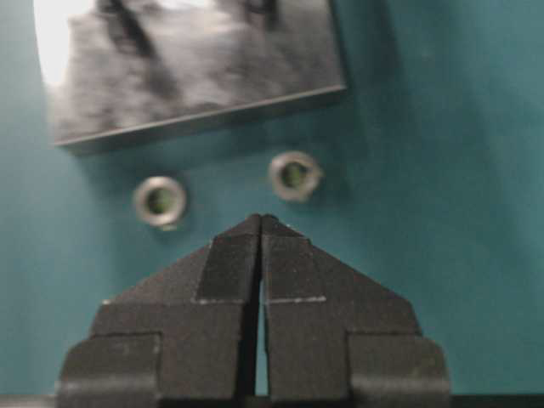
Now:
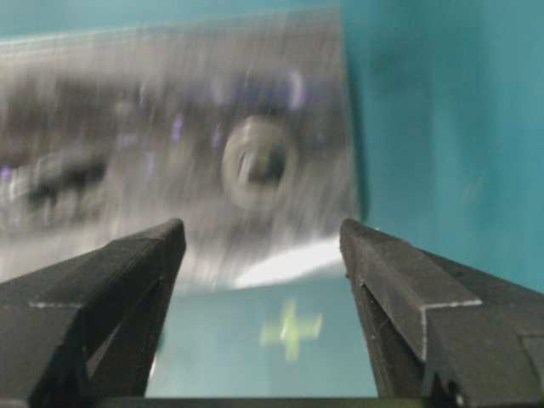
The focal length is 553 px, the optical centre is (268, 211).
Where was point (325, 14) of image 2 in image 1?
out of view
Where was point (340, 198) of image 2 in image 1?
[325, 27]
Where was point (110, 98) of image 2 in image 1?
out of view
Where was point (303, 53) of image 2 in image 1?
out of view
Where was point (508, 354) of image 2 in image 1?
on the gripper
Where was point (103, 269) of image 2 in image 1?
on the gripper
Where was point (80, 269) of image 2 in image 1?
on the gripper
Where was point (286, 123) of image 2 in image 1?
out of view
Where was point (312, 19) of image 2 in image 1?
out of view
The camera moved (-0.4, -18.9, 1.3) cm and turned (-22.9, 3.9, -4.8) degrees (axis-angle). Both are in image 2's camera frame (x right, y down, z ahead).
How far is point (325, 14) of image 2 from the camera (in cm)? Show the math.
Match in image 1: out of view, so can't triangulate
Estimated depth ~ 19.7 cm
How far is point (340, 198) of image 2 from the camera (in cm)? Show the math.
Match in image 1: (325, 27)
Lens distortion: small
With the camera's turn undone = (325, 27) rotated by (22.9, -3.9, 4.8) degrees = (326, -266)
Disparity in y = -266 - 198 = -464 px
Pixels from centre = -266 - 211 = -477 px
Depth = (focal length * move down - pixels from centre * move ahead) / disparity = (553 * (-18.9) - (-477) * 1.3) / (-464) = (-10451.7 - (-620.1)) / (-464) = -9831.6 / (-464) = 21.2 cm
